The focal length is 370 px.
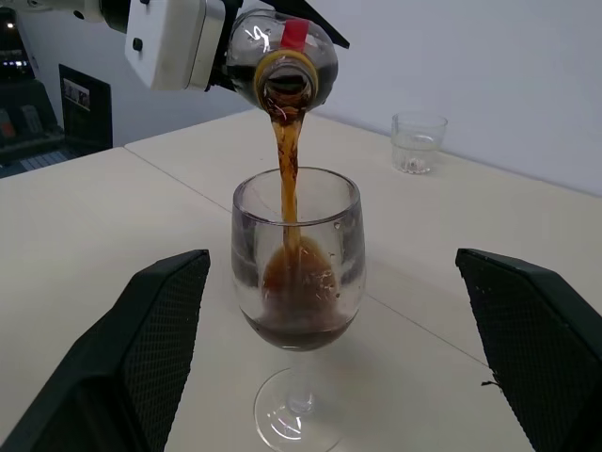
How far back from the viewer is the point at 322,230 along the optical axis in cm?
15.3

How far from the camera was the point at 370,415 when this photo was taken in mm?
255

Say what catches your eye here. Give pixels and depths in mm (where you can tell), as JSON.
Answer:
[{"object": "short clear tumbler", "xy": [417, 140]}, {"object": "drink", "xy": [287, 179], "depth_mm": 182}]

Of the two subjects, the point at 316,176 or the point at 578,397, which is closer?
the point at 578,397

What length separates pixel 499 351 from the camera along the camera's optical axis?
84mm

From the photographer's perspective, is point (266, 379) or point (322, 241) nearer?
point (322, 241)

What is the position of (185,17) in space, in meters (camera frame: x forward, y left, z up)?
(0.141, 0.042, 0.079)

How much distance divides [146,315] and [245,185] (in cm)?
11.0

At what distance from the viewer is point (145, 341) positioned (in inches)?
2.49

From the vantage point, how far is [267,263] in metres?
0.16

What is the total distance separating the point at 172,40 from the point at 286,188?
8.0 cm

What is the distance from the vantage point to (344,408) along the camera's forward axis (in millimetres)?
259

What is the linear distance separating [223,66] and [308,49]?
0.06m

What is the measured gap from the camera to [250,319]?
0.18m

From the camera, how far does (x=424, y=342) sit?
0.31 metres

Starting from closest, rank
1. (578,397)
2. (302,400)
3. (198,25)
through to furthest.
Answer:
(578,397) → (198,25) → (302,400)

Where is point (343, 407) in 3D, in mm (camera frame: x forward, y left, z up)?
(260, -34, -129)

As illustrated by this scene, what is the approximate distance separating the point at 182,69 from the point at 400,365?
25.6 cm
